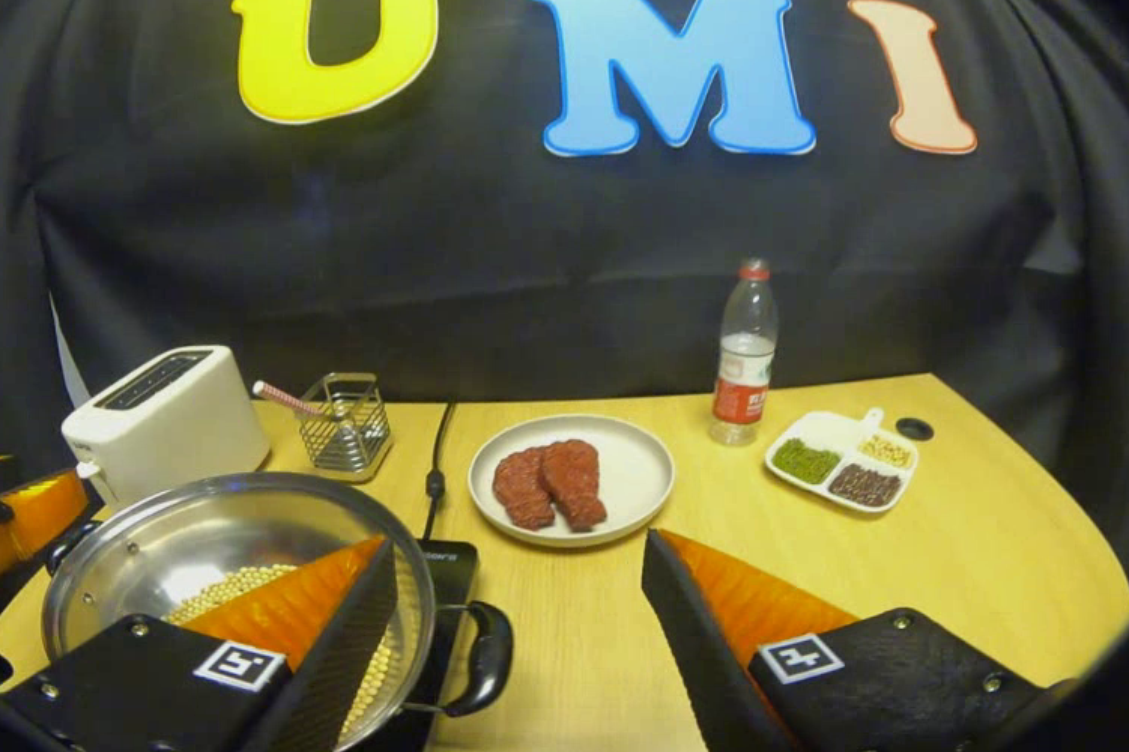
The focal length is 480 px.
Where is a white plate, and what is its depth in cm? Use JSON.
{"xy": [638, 465], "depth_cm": 47.6}
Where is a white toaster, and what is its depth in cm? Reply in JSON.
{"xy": [164, 430], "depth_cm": 33.7}
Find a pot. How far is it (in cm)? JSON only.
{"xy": [137, 563], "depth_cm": 23.1}
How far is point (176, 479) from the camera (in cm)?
34.6
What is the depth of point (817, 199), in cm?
50.3
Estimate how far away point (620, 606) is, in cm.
31.5
